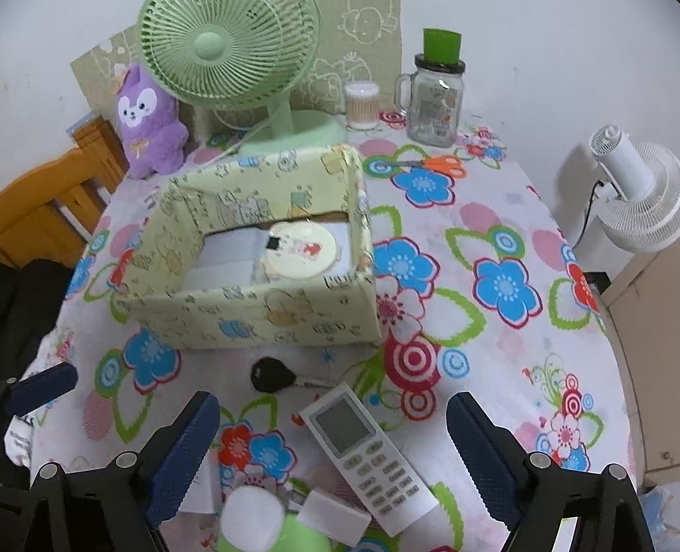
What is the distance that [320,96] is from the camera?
493 mm

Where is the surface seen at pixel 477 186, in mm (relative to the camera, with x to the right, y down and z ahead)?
(185, -126, 378)

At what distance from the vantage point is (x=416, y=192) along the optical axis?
0.371 metres

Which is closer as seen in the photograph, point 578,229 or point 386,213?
point 386,213

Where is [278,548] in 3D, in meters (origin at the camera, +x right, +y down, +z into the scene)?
(-0.045, 0.199, 0.158)

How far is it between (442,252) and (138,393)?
1.141ft

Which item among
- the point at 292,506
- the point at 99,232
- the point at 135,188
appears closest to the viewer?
the point at 292,506

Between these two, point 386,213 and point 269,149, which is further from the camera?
point 269,149

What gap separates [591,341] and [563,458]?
0.421ft

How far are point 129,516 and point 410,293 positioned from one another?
27.5 cm

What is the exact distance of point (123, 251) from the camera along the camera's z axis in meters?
0.365

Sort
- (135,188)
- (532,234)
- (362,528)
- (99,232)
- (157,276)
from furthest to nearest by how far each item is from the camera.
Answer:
(135,188) → (99,232) → (532,234) → (157,276) → (362,528)

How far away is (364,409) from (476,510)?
12.8 cm

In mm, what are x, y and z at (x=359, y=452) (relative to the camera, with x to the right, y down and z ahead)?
(15, 125, 194)

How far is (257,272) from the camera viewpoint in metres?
0.269

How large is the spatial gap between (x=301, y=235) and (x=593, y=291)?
1.409 m

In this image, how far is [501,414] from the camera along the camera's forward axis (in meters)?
0.214

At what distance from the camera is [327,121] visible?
457 millimetres

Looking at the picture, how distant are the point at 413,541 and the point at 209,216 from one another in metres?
0.366

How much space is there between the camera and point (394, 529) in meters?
0.157

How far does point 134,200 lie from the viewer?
436 millimetres

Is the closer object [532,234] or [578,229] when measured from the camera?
[532,234]

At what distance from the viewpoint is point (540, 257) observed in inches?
11.99
